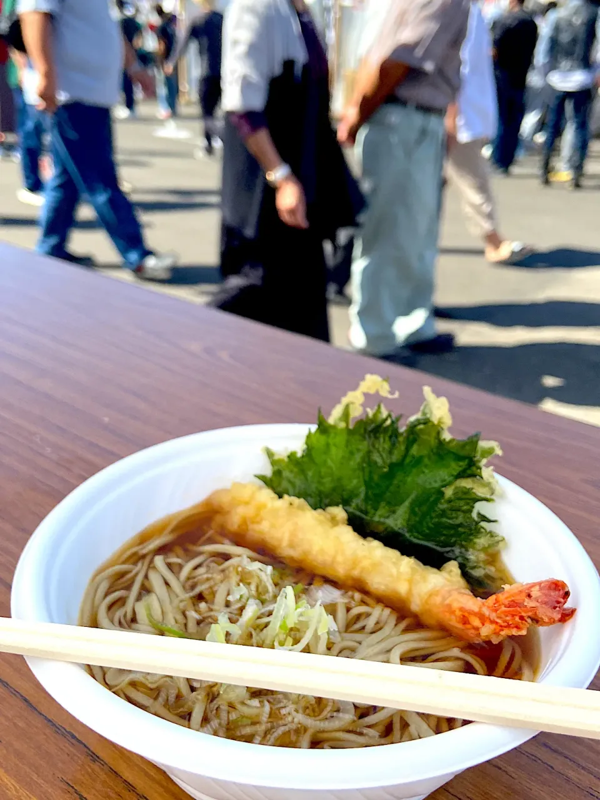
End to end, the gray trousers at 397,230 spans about 1.05 m.
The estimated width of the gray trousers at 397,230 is 0.32 m.
